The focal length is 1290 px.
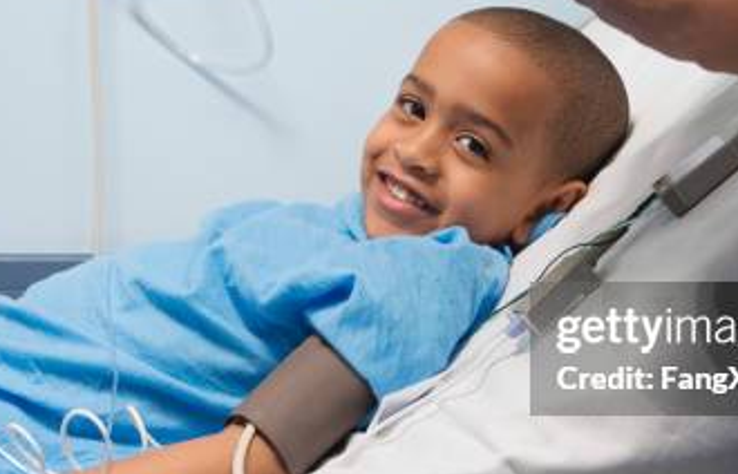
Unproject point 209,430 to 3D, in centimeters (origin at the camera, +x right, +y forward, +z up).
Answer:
(-13, 107, -16)

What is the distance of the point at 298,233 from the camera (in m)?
1.12

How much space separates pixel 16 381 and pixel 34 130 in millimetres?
625

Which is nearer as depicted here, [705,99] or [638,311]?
[638,311]

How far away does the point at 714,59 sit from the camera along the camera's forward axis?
1.86 ft

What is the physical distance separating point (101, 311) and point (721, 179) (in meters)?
0.54

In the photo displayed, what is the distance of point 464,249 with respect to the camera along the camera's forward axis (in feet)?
3.48

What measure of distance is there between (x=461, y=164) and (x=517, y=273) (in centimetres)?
13

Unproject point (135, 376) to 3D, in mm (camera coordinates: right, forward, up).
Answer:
(-187, 1048, -112)

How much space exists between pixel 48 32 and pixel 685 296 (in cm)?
103

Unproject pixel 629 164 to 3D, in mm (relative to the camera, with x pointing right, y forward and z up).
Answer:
(223, 1100, 62)

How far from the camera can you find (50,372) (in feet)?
3.52

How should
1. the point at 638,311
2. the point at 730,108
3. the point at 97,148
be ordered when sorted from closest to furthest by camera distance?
the point at 638,311 → the point at 730,108 → the point at 97,148

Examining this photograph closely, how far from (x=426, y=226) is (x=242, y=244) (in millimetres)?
169

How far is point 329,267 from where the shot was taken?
1.00m

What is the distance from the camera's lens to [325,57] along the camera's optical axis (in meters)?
1.65

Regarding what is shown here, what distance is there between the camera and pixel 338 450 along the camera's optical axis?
38.1 inches

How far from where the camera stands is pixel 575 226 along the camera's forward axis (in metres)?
1.05

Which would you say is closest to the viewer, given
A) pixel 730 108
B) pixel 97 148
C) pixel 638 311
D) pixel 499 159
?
pixel 638 311

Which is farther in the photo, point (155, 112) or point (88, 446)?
point (155, 112)

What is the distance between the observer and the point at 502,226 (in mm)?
1173

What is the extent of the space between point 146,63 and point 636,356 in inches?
37.7
